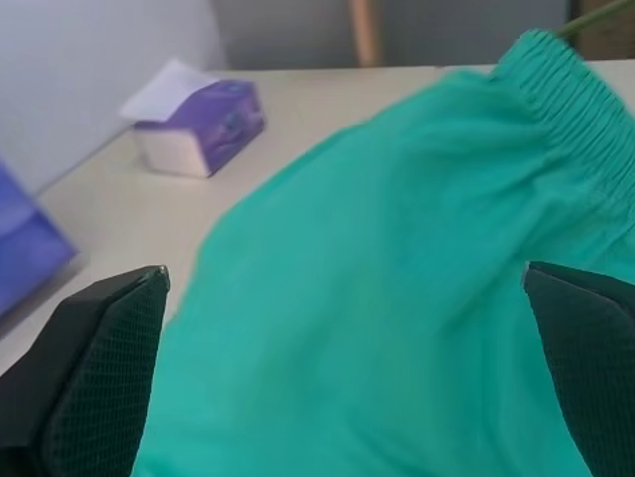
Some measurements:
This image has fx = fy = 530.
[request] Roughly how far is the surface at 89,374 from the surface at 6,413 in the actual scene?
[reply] 0.4 in
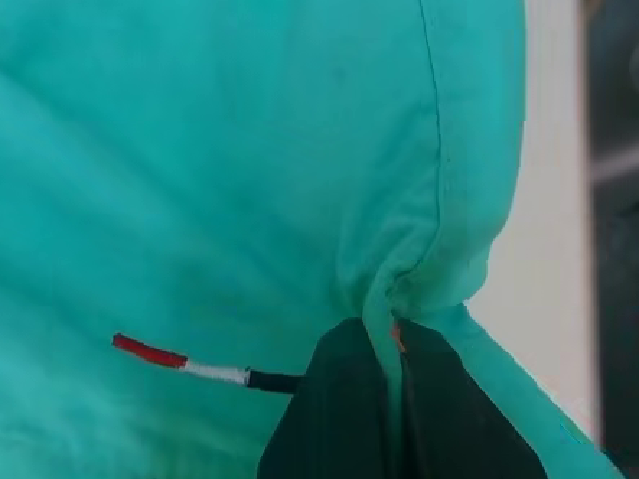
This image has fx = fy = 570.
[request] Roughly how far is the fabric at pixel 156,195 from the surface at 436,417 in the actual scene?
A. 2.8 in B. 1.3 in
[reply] A
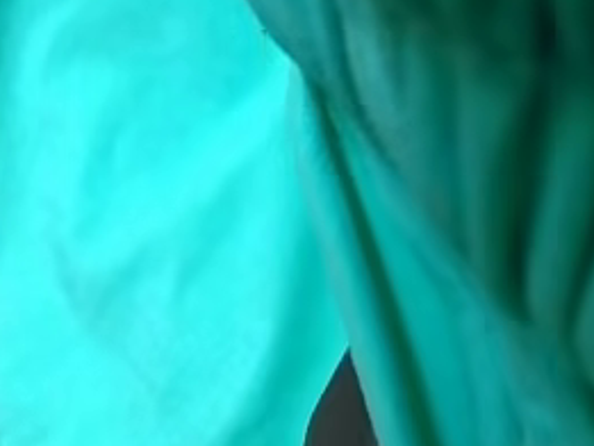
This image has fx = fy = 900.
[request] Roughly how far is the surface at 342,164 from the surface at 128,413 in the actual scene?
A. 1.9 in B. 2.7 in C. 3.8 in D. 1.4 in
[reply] B
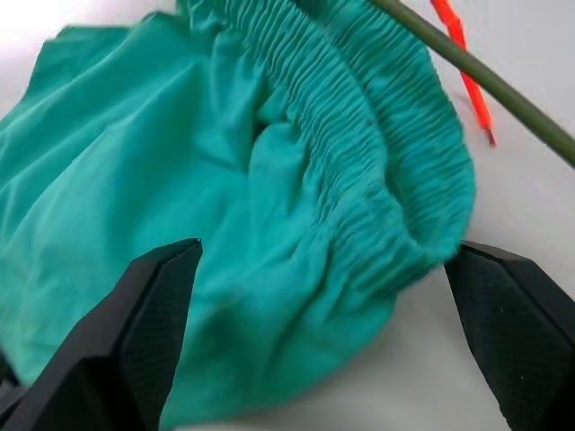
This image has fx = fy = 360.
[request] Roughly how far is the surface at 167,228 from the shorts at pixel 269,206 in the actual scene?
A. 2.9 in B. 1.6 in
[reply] B
